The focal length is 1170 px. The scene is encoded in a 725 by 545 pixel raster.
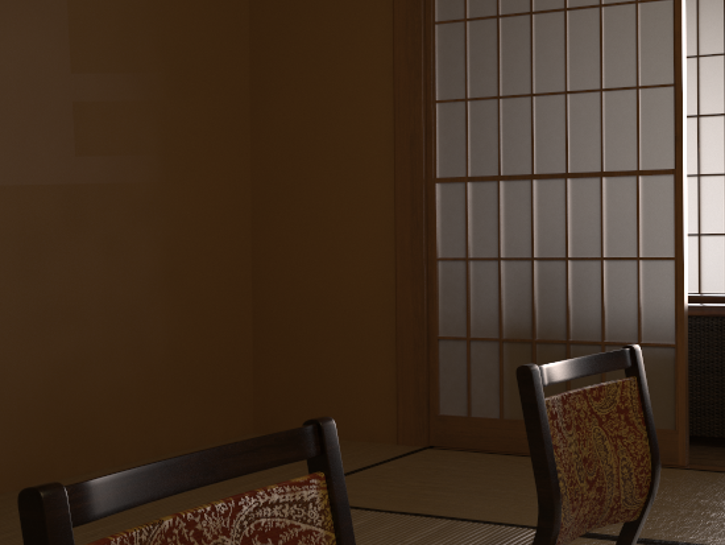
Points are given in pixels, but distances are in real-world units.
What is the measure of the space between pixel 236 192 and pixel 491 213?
349cm

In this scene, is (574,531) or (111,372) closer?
(574,531)

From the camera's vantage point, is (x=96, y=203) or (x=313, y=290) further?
(x=313, y=290)

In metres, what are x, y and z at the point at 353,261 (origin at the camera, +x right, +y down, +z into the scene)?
(-0.03, -0.04, 4.55)

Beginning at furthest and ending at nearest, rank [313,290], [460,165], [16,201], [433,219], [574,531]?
[460,165]
[313,290]
[433,219]
[16,201]
[574,531]

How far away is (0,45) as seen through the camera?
3756 mm

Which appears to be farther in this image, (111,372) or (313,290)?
(313,290)

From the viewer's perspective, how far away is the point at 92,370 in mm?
4090

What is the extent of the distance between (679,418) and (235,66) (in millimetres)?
2216

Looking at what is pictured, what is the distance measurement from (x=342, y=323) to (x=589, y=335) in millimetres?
2877

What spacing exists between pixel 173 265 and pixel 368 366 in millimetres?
823

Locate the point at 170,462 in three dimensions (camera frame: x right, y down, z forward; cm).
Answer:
(-20, 20, 129)

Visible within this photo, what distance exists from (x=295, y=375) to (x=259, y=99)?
3.67ft

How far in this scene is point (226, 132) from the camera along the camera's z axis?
4676 mm

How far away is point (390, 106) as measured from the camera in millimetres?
4442

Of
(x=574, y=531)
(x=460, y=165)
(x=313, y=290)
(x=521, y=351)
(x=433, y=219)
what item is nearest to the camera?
(x=574, y=531)

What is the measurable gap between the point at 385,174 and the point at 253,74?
0.75 meters

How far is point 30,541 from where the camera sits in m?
1.11

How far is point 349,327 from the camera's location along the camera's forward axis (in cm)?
457

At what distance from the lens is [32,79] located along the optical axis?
12.7 ft

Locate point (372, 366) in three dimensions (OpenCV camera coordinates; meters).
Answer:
(0.04, 0.36, 4.52)

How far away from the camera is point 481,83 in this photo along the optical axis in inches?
320

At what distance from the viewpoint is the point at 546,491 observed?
6.72 ft
